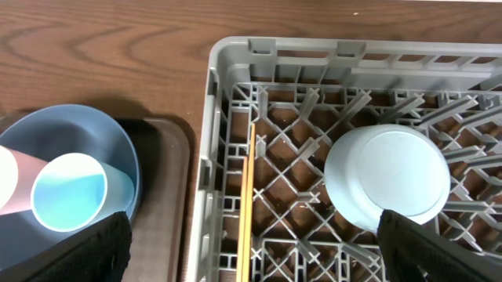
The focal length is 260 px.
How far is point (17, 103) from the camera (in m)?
0.38
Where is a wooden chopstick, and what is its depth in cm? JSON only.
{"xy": [245, 165], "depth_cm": 31.8}
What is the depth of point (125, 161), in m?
0.33
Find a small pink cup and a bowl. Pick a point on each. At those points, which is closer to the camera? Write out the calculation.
Small pink cup: pixel (21, 167), depth ≈ 26.5 cm
Bowl: pixel (61, 129), depth ≈ 34.4 cm
Depths: 26.5 < 34.4
Answer: small pink cup
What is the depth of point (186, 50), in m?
0.39
